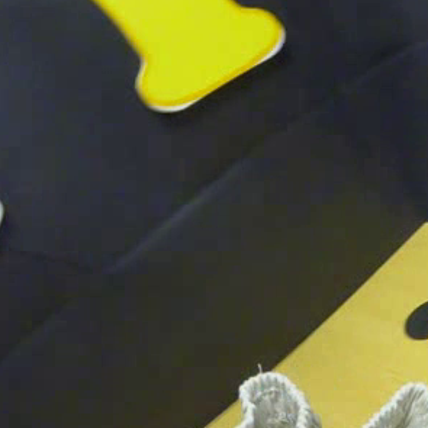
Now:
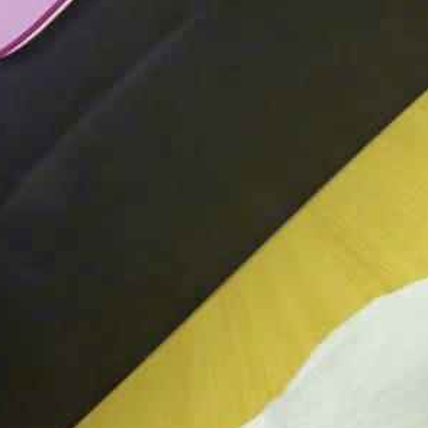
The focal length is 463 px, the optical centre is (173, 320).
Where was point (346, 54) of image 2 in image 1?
[227, 320]
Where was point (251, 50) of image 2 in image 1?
[131, 325]
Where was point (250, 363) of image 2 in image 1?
out of view
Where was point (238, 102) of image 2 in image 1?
[114, 374]
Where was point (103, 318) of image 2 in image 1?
out of view
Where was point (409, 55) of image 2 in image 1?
[296, 310]
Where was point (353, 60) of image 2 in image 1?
[234, 325]
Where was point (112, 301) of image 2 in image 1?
out of view
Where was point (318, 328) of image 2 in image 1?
out of view
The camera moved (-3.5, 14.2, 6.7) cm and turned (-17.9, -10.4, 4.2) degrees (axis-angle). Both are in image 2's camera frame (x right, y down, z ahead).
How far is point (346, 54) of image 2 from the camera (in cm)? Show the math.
Match in image 1: (227, 320)
Lens distortion: too large to triangulate
Depth ≈ 35.2 cm
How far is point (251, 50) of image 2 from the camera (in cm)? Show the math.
Match in image 1: (131, 325)
Lens distortion: too large to triangulate
Depth ≈ 33.7 cm
